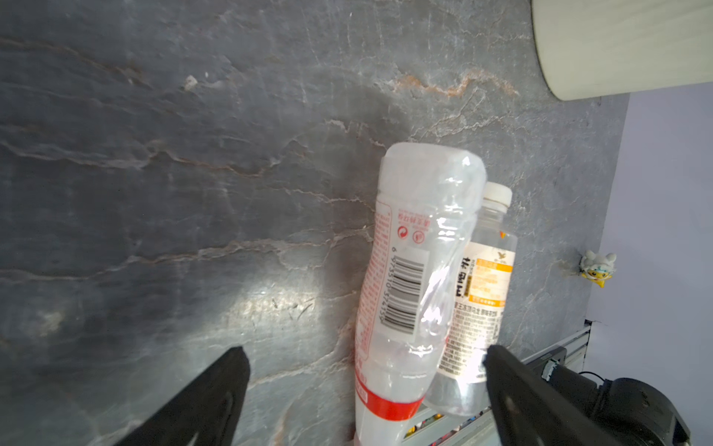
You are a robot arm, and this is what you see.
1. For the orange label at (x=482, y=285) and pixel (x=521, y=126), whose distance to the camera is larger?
Pixel (x=521, y=126).
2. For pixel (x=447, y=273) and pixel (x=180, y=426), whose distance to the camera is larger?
Pixel (x=447, y=273).
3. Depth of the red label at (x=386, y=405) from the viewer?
14.5 centimetres.
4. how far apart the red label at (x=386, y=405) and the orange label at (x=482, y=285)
9.0 centimetres.
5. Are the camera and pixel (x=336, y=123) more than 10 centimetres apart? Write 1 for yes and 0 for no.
1
